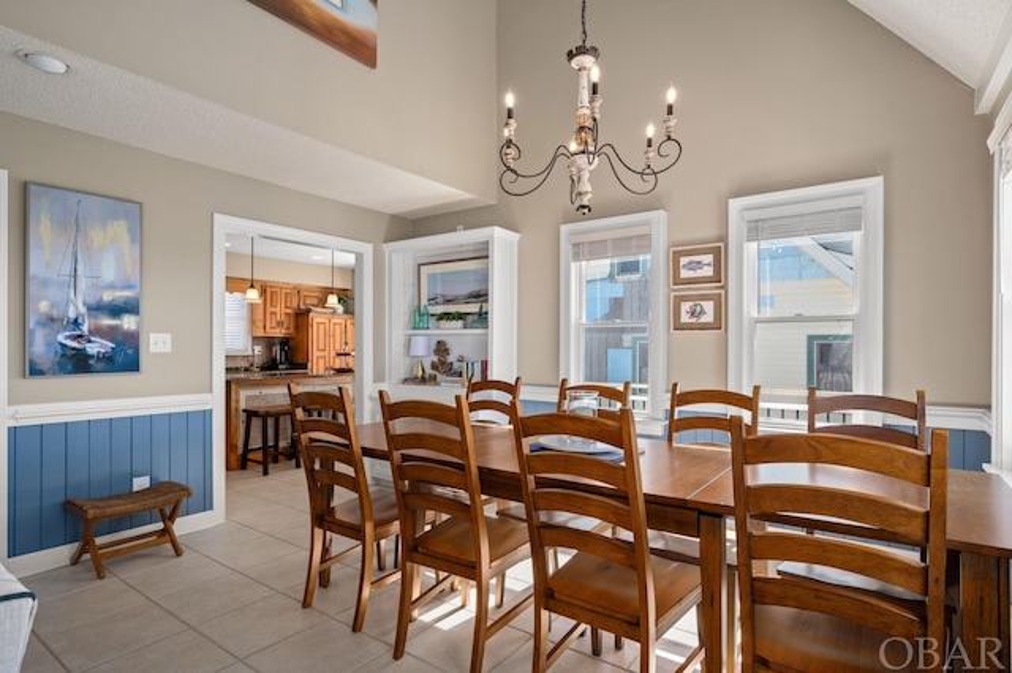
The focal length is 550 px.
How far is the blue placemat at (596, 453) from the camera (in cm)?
224.2
